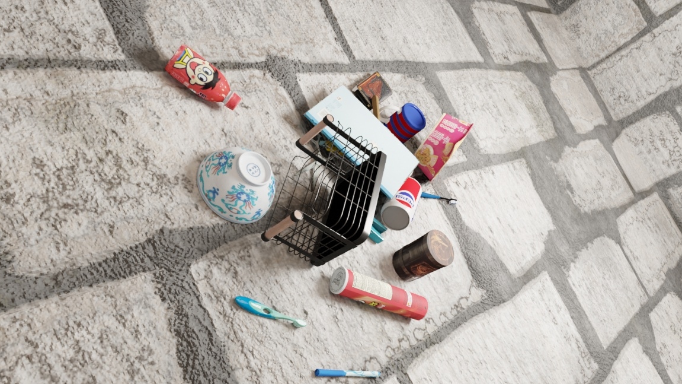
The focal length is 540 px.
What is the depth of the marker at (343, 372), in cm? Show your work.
Edges: (314, 372), (380, 374)
Real size parallel to the image plane ≈ 11.6 cm
Size in the image = √((380 − 314)² + (374 − 372)²) = 66 px
Depth = focal length × real size ÷ size in the image = 540 × 11.6 ÷ 66 = 94.9 cm
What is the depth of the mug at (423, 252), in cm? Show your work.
Edges: (394, 268), (451, 243)
Real size parallel to the image plane ≈ 13.3 cm
Size in the image = √((451 − 394)² + (268 − 243)²) = 62 px
Depth = focal length × real size ÷ size in the image = 540 × 13.3 ÷ 62 = 115.8 cm
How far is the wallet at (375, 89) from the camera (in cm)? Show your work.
Edges: (360, 100), (385, 81)
Real size parallel to the image plane ≈ 8.0 cm
Size in the image = √((385 − 360)² + (100 − 81)²) = 31 px
Depth = focal length × real size ÷ size in the image = 540 × 8.0 ÷ 31 = 139.4 cm
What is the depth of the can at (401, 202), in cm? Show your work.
Edges: (420, 185), (385, 225)
Real size parallel to the image plane ≈ 11.7 cm
Size in the image = √((420 − 385)² + (225 − 185)²) = 53 px
Depth = focal length × real size ÷ size in the image = 540 × 11.7 ÷ 53 = 119.2 cm
